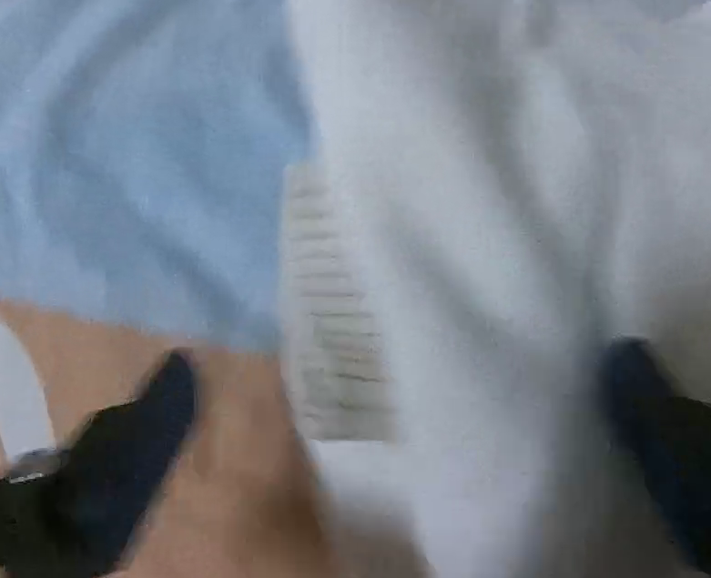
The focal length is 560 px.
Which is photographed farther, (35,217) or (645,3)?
(645,3)

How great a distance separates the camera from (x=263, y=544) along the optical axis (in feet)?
0.416

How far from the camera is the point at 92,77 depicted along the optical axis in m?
0.191

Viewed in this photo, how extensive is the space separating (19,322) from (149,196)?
0.059 metres

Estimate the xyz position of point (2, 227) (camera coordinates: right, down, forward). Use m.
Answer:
(-0.119, -0.016, 0.161)

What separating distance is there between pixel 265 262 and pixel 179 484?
0.223 ft

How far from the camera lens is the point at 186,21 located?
0.680ft

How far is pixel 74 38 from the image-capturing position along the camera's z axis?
7.85 inches

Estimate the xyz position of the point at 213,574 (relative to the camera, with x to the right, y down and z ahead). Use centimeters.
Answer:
(-3.5, 7.1, 12.2)

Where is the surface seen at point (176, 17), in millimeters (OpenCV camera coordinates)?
(-78, -111, 208)

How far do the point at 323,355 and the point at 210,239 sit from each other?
0.173 ft

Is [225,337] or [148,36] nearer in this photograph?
[225,337]

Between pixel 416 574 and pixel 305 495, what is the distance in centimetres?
3.3

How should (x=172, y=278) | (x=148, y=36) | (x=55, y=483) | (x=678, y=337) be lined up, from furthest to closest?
(x=148, y=36), (x=172, y=278), (x=678, y=337), (x=55, y=483)

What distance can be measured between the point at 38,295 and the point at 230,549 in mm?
93

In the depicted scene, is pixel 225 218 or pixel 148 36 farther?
pixel 148 36

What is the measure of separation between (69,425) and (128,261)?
0.172ft

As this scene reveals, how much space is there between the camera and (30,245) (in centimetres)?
16.0

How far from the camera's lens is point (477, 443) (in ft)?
0.371

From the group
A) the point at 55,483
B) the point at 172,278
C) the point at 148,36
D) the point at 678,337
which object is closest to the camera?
the point at 55,483

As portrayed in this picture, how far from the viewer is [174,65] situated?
19.6 centimetres

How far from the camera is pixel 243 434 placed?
13.9 centimetres

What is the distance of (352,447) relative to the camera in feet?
0.414
